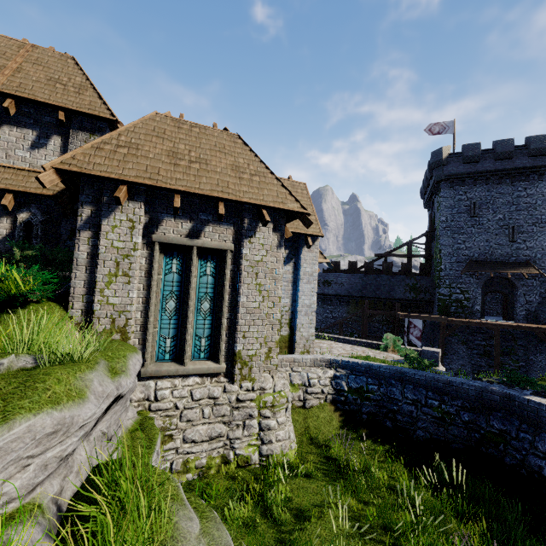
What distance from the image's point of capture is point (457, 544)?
225 inches

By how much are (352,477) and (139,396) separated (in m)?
6.46

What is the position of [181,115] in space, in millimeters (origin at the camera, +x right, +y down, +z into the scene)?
(-3354, -5757, 9984)

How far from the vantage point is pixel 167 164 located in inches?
317

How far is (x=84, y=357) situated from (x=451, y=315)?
30.8 m

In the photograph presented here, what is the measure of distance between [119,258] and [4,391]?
444cm

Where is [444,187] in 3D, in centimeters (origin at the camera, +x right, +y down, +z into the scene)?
(1766, -885, 2819)

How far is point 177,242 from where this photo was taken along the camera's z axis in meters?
7.89

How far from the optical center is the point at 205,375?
27.0 feet

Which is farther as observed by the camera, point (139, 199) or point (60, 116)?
point (60, 116)

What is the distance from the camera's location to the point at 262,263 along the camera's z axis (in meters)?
8.77

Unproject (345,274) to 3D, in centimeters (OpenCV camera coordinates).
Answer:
(872, 15, 3262)

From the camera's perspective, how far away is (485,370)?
24875mm

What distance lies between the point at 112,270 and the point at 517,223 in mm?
33144

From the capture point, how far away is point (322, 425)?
980 centimetres

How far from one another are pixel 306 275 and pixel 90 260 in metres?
8.50

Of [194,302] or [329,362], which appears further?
[329,362]

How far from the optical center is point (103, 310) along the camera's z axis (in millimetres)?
7098

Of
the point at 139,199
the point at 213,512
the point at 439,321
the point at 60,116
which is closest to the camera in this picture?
the point at 213,512

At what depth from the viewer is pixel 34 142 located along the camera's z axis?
363 inches

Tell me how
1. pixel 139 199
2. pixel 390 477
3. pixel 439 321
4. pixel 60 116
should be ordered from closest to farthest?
pixel 139 199
pixel 390 477
pixel 60 116
pixel 439 321

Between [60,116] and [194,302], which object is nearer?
[194,302]

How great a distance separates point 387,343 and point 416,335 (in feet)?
35.0
